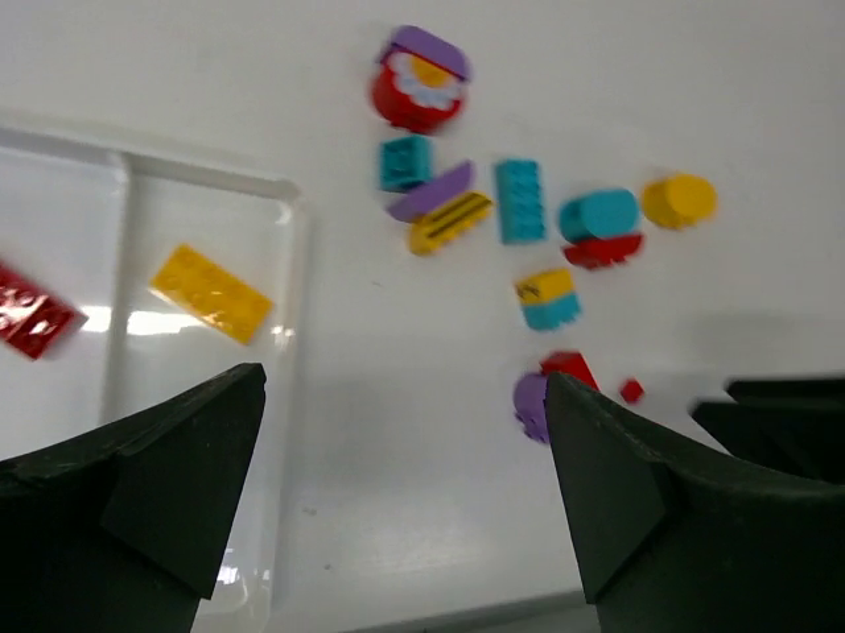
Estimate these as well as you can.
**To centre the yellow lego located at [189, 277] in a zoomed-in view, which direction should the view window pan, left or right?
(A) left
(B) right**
A

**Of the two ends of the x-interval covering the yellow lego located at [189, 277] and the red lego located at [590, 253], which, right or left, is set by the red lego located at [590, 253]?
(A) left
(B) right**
B

